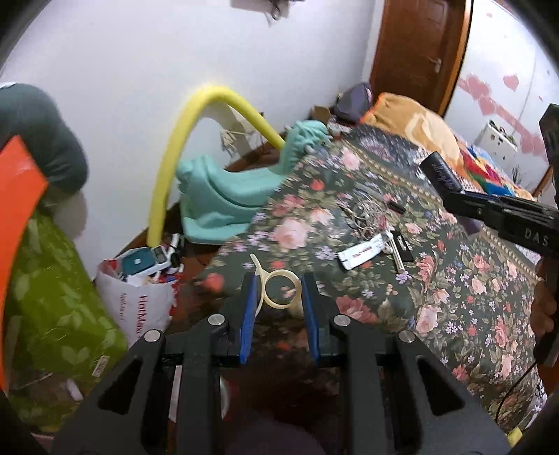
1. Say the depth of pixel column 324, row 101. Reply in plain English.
It's 165.0 cm away.
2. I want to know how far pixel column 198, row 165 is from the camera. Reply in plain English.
Pixel column 198, row 165 sits about 63.7 cm away.
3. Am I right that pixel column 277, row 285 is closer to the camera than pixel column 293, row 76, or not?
Yes
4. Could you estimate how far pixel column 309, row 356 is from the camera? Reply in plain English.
Pixel column 309, row 356 sits about 25.1 cm away.
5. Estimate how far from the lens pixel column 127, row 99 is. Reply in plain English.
Roughly 44.7 cm.
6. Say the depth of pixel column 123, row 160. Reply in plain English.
Approximately 55.3 cm.
